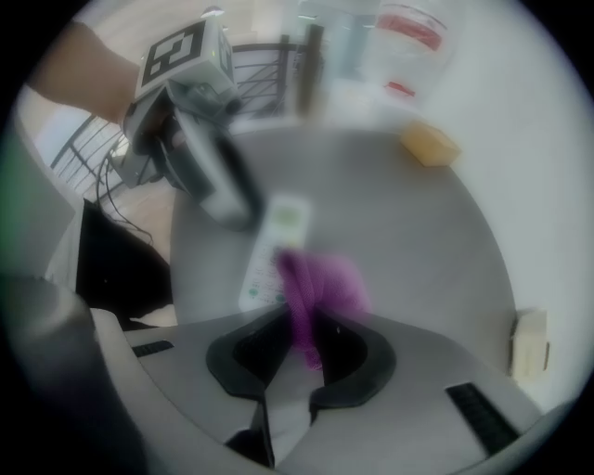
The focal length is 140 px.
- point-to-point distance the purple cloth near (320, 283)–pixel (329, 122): 66 cm
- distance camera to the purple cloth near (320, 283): 11 cm
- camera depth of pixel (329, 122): 50 cm
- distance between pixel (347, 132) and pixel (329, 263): 35 cm
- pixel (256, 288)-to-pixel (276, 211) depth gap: 4 cm
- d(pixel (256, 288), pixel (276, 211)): 9 cm
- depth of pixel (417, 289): 15 cm
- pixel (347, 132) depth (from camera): 30 cm
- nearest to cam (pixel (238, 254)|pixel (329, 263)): Pixel (329, 263)
